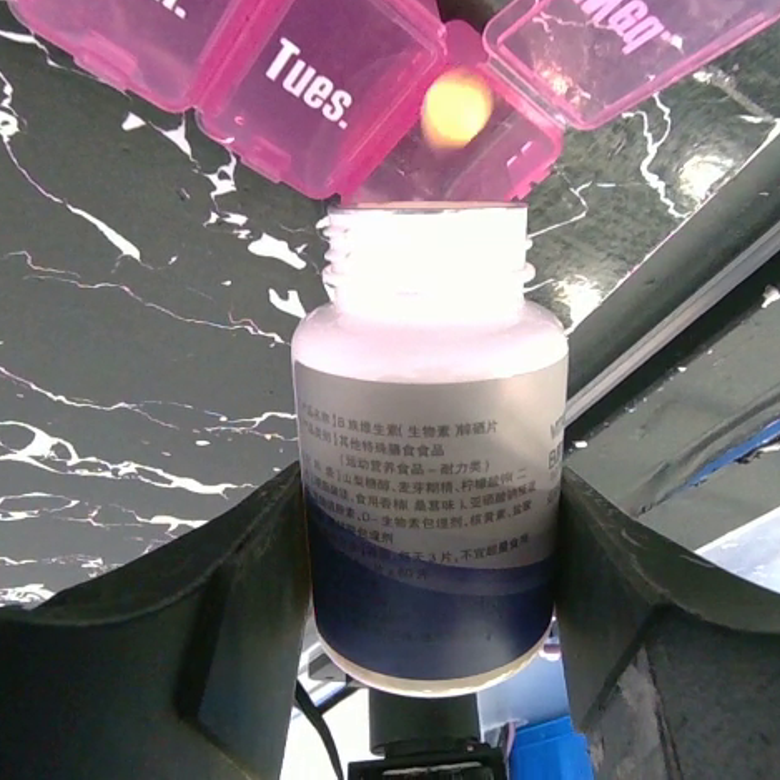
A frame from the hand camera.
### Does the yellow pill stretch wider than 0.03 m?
No

